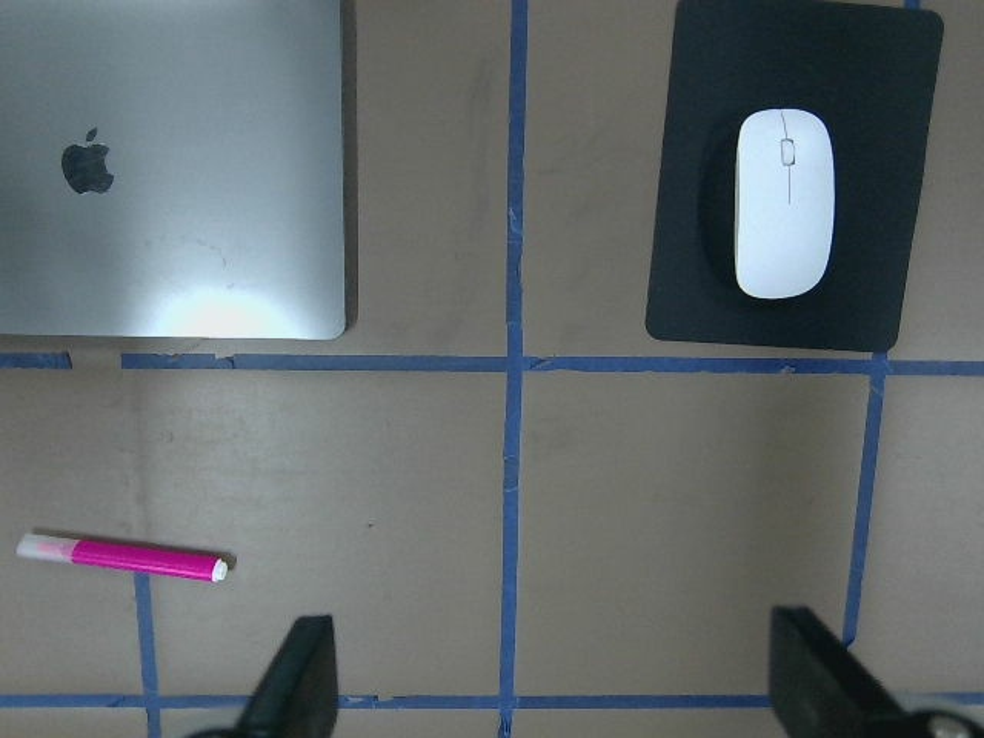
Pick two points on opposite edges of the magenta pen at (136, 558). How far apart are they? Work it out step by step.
True size: about 13.7 cm
Edge pixels: (19, 544), (226, 570)
Size in the image = sqrt((226 - 19)^2 + (570 - 544)^2) = 209 px
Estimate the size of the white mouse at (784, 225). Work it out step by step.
True size: about 11.1 cm
Edge pixels: (784, 109), (784, 297)
Size in the image = 297 - 109 = 188 px
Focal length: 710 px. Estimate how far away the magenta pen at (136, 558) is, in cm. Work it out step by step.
Depth = focal length * true size / size in the image = 710 * 13.7 / 209 = 46.5 cm
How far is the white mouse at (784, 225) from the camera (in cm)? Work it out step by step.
Depth = focal length * true size / size in the image = 710 * 11.1 / 188 = 41.9 cm
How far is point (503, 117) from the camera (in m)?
0.432
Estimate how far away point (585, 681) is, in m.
0.498
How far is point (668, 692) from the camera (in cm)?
50.2
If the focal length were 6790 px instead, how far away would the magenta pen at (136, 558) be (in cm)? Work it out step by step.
Depth = focal length * true size / size in the image = 6790 * 13.7 / 209 = 445.1 cm
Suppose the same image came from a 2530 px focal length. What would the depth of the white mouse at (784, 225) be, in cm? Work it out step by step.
Depth = focal length * true size / size in the image = 2530 * 11.1 / 188 = 149.4 cm
